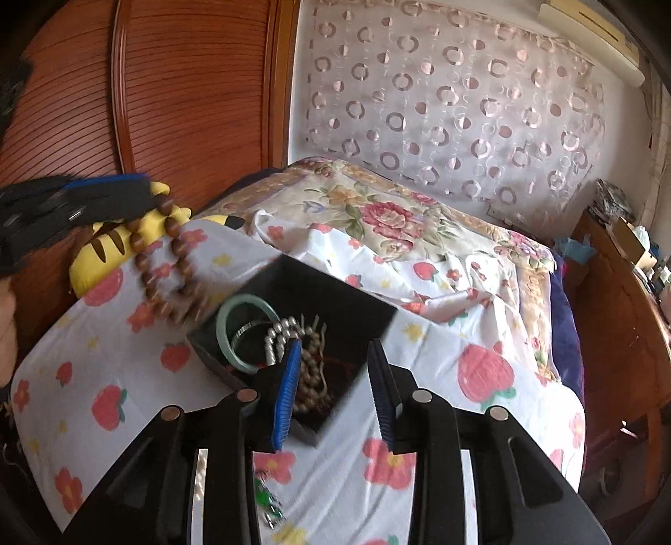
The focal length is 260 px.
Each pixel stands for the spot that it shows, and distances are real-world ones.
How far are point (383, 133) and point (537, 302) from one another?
1.574 meters

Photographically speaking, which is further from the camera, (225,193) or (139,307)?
(225,193)

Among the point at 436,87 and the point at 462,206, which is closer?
the point at 436,87

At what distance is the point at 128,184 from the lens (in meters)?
0.080

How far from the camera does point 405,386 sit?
84 millimetres

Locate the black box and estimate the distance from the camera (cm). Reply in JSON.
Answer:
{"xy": [336, 289], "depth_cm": 23.8}

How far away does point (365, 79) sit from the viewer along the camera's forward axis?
1444mm

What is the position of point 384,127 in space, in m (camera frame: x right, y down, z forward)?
(0.371, -1.150, 1.642)

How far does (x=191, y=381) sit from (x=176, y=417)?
17.4cm

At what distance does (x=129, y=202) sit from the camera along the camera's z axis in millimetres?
84

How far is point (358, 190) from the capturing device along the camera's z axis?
1102 millimetres

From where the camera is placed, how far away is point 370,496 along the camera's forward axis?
0.150 m

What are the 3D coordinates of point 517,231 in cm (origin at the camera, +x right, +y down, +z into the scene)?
(138.7, -39.1, 156.8)

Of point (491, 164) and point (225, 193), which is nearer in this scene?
point (225, 193)

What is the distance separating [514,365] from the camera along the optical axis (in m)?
0.242

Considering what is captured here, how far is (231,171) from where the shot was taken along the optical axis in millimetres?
1001

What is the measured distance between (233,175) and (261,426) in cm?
117.3

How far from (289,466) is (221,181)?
3.595 feet
